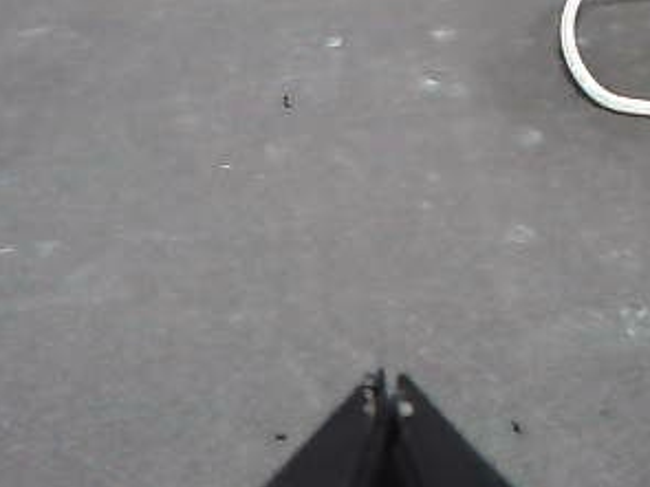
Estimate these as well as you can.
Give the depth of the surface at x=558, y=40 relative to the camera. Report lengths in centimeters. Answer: About 56.5 centimeters.
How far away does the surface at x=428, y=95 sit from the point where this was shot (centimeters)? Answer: About 51.6 centimeters.
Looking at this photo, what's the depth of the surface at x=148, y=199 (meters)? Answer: About 0.444 meters.
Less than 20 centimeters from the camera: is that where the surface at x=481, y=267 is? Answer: Nope.
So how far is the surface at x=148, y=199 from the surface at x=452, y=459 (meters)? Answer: About 0.353 meters.
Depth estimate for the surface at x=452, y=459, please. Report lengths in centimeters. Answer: About 10.5 centimeters.
